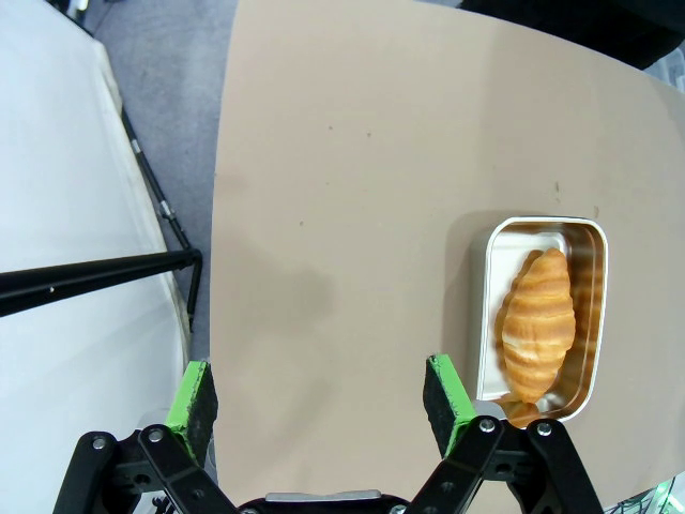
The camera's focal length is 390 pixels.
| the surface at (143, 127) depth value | 109.3 cm. |
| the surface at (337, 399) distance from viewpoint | 34.1 cm. |
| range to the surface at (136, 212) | 104.0 cm. |
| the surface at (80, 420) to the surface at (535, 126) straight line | 85.7 cm. |
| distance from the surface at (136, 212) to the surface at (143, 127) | 29.3 cm. |
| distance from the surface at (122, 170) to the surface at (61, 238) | 43.9 cm. |
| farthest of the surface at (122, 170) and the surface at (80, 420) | The surface at (122, 170). |
